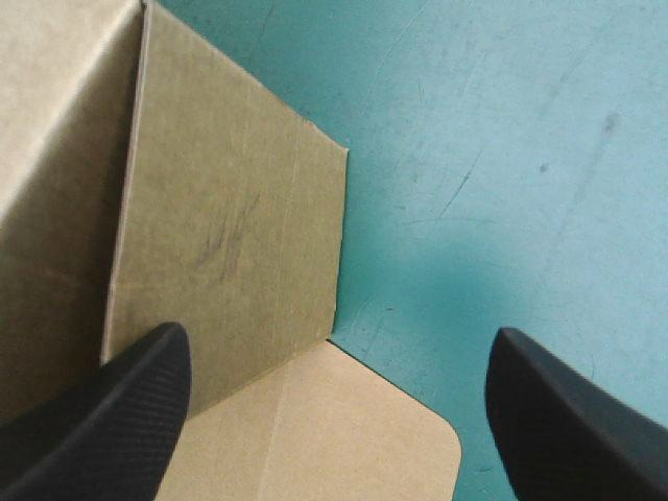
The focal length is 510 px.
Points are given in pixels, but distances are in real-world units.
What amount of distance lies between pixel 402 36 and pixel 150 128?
0.663ft

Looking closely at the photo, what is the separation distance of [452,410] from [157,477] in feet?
0.643

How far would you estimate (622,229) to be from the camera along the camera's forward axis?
0.835 feet

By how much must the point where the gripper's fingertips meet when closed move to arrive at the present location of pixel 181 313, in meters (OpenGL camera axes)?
(-0.041, 0.009, -0.013)

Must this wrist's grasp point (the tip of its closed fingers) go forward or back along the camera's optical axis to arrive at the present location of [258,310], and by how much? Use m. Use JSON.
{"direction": "forward", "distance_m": 0.060}

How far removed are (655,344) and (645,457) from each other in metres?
0.211

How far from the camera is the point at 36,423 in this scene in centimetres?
7.7

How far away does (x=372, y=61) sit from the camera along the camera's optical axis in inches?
11.33

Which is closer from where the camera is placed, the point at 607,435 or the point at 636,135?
the point at 607,435

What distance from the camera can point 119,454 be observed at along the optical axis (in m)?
0.087

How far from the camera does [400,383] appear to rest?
275 mm

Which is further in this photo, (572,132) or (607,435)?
(572,132)

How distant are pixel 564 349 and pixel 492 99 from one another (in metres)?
0.132

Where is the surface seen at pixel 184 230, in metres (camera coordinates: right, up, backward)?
(-0.038, -0.001, -0.133)

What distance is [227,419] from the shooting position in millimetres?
295

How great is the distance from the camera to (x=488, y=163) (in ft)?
0.887

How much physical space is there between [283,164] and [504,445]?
0.401 feet

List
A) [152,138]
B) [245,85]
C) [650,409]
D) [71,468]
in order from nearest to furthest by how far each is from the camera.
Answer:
[71,468], [152,138], [245,85], [650,409]

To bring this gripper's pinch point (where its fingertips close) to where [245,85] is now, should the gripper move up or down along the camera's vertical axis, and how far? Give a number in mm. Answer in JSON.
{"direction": "up", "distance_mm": 75}

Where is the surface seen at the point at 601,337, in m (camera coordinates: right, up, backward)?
(0.131, -0.054, -0.254)

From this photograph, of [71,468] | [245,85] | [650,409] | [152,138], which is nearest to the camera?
[71,468]

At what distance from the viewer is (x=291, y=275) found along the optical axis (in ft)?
0.703

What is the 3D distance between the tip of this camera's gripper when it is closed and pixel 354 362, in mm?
164

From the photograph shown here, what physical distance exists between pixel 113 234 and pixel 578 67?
0.242m

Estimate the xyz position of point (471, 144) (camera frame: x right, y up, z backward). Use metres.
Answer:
(0.073, 0.043, -0.273)

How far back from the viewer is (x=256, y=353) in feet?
0.608
